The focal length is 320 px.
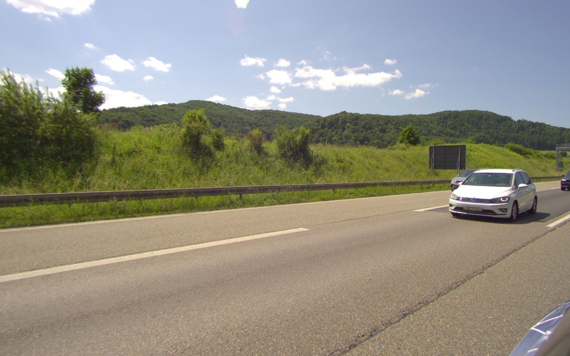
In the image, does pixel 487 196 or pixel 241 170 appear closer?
pixel 487 196

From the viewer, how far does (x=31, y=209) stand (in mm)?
8646

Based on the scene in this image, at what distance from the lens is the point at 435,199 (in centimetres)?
1650

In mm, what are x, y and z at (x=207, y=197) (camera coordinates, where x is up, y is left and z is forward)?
(-699, 2946, 12225)

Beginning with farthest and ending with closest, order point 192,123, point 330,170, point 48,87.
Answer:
point 330,170, point 192,123, point 48,87

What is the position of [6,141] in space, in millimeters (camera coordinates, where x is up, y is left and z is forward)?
(1324, 10541, 12085)

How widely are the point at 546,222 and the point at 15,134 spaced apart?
19889 millimetres

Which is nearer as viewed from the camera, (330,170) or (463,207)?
(463,207)

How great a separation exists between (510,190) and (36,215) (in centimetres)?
1342

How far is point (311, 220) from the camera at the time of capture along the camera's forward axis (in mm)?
9409

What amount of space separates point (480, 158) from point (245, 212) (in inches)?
1875

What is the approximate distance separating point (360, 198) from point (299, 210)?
6.28 metres

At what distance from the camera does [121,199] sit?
405 inches

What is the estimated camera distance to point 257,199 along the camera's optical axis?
1358 cm

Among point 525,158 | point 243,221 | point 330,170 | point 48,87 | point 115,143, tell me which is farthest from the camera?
point 525,158

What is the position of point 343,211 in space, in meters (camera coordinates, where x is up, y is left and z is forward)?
(-1.13, -2.08, 11.61)

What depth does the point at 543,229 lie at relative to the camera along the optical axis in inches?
329

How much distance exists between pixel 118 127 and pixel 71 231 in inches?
448

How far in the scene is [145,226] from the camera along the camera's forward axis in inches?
329

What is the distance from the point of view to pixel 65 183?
1207cm

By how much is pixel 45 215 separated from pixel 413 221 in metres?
10.2

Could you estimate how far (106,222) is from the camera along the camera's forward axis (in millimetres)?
8896
